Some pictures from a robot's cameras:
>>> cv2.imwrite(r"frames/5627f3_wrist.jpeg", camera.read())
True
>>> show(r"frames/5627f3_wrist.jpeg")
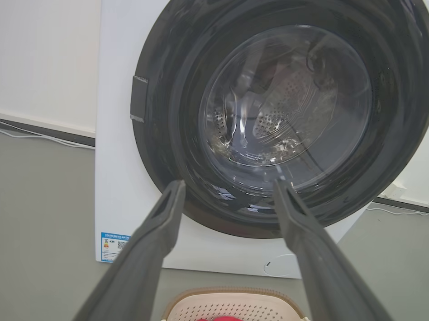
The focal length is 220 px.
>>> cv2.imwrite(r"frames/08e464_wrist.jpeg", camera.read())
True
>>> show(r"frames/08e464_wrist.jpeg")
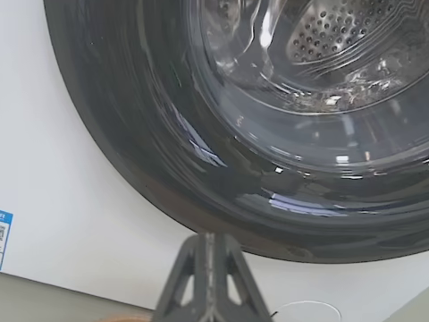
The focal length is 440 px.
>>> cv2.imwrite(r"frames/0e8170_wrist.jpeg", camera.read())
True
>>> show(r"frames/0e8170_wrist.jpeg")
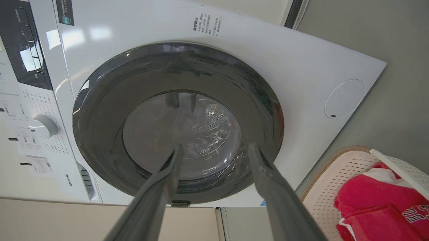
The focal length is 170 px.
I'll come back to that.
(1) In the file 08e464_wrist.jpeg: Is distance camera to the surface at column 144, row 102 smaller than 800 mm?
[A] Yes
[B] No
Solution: [A]
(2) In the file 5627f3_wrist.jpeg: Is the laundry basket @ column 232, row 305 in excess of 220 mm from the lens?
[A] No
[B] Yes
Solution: [B]
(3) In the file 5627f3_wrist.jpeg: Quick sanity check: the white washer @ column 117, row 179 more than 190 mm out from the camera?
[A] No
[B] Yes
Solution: [B]
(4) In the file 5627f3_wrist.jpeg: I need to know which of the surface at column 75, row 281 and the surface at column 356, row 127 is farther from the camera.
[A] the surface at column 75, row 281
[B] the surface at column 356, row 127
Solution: [A]
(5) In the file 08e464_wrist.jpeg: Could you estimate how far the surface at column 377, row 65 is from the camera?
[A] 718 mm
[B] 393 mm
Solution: [B]
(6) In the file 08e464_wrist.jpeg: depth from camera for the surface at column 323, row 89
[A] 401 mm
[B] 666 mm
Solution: [A]
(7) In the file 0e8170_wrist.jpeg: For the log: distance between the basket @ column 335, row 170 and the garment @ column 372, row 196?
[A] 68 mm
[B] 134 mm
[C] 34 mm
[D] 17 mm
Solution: [A]
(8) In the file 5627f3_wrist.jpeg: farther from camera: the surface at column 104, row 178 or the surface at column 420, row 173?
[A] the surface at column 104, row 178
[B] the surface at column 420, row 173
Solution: [B]
